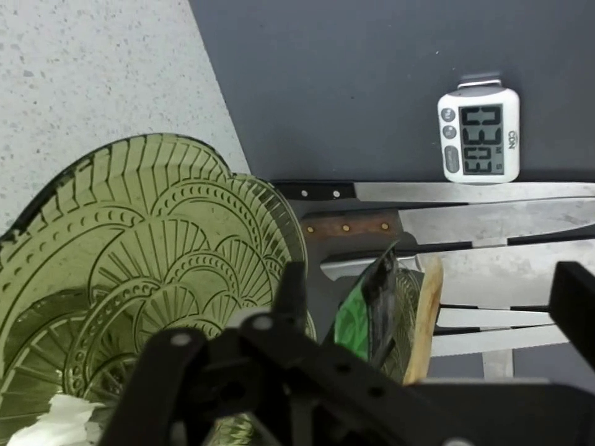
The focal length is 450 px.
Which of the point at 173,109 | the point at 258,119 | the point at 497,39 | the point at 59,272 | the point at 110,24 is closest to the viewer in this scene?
the point at 59,272

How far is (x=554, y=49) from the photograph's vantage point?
0.323 meters

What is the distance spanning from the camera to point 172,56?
418 millimetres

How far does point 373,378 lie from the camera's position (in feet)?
0.284

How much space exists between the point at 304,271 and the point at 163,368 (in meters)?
0.059

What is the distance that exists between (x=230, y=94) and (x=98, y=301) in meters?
0.297

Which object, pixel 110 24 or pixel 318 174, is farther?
pixel 318 174

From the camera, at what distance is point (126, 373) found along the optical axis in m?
0.245

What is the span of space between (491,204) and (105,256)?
32.0 centimetres

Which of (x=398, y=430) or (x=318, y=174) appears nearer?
(x=398, y=430)

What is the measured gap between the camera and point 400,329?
0.813 ft

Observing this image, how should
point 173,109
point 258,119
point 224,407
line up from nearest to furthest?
point 224,407, point 173,109, point 258,119

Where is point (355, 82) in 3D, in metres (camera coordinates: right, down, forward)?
(0.052, -0.127, 0.406)

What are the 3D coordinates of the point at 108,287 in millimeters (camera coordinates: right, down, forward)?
(-93, 32, 235)

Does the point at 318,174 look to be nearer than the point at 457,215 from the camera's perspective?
No

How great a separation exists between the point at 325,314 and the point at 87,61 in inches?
15.79

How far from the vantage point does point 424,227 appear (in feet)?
1.463

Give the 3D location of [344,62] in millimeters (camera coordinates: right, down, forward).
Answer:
(42, -142, 400)

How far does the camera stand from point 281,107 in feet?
1.489

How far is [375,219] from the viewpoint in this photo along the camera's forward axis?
1.512 feet

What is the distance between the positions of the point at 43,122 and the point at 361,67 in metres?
0.246

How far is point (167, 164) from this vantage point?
0.868 feet

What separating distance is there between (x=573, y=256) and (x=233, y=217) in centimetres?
30.8
